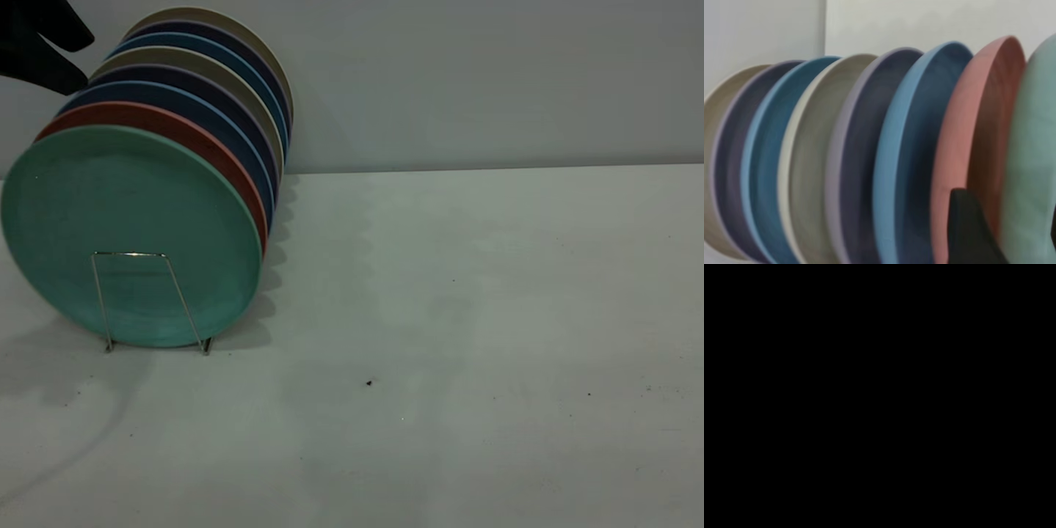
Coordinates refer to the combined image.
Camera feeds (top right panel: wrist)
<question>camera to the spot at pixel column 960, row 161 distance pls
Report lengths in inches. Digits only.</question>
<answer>5.8</answer>
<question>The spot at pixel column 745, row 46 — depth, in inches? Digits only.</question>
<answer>14.0</answer>
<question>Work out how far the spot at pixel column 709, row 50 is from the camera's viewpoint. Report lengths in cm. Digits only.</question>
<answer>32.2</answer>
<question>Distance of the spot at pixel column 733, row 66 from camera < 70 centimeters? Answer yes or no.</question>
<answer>yes</answer>
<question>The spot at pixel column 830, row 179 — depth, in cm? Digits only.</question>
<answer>18.8</answer>
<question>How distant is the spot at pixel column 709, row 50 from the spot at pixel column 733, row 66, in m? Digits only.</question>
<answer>0.028</answer>
